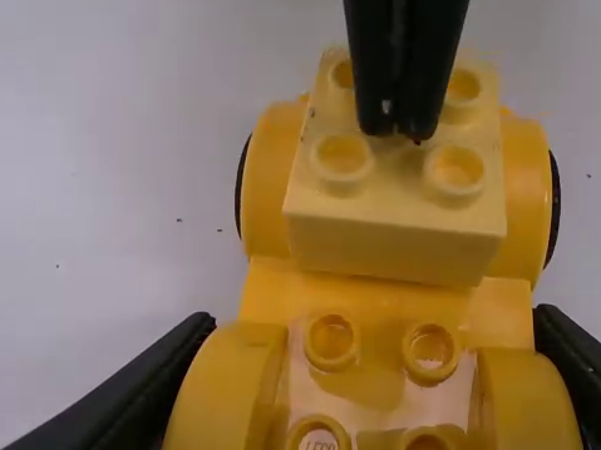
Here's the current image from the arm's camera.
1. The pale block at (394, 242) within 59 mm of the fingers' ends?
yes
